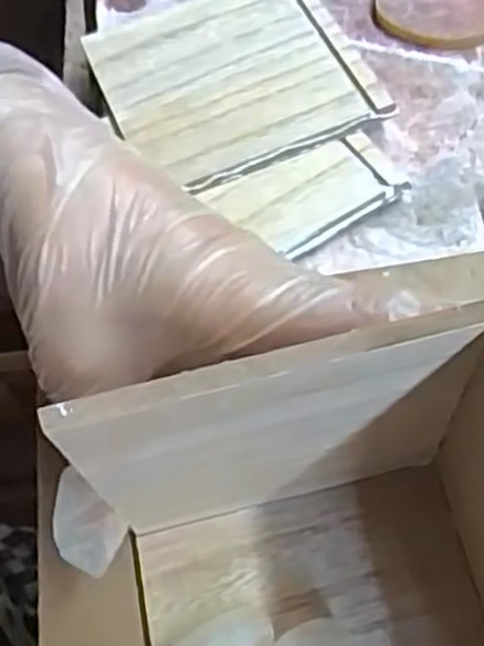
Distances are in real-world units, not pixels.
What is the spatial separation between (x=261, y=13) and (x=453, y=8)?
0.299 ft

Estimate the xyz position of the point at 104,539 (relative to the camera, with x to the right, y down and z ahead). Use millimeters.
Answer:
(-38, 60, 231)

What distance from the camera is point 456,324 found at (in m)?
0.170

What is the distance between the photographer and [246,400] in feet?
0.591

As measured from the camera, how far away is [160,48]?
355 millimetres

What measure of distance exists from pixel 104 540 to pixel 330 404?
0.081m

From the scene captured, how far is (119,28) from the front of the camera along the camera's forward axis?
0.364 meters

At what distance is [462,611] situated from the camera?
0.242 meters

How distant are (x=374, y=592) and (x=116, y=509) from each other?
3.23 inches

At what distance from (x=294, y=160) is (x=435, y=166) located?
0.195 ft

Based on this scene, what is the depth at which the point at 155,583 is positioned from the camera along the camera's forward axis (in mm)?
254

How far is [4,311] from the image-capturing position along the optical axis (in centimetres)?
78.1

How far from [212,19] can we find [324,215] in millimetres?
121

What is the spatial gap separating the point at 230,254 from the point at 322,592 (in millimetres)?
108

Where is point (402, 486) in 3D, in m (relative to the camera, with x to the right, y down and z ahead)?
(0.052, 0.052, 0.260)

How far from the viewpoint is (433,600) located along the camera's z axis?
0.244 m

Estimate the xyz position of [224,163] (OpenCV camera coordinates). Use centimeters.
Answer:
(-0.7, -6.5, 32.0)

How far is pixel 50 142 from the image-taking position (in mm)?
220
